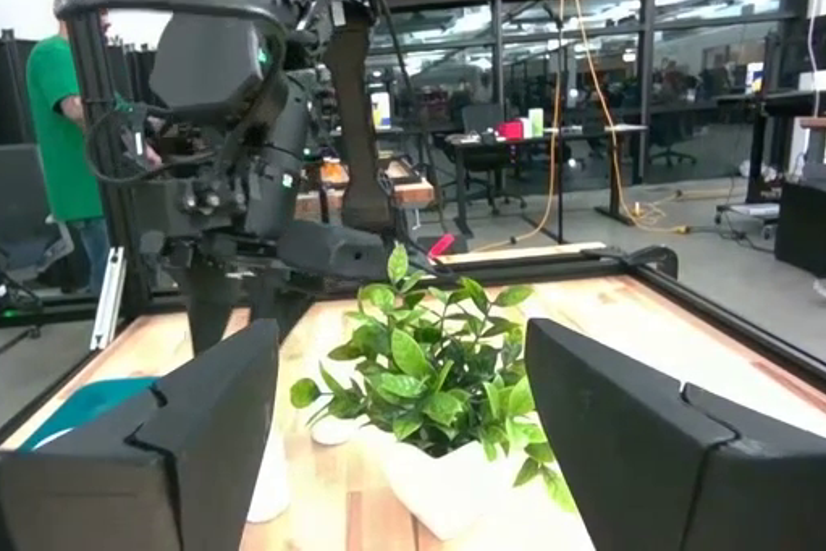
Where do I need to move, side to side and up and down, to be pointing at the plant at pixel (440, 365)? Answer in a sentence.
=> In the plane at right angles to the fingers, the tool must move to align with the plant at pixel (440, 365) by 34 millimeters right and 111 millimeters down.
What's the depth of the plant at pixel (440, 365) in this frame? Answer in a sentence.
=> The image puts the plant at pixel (440, 365) at a depth of 309 millimeters.
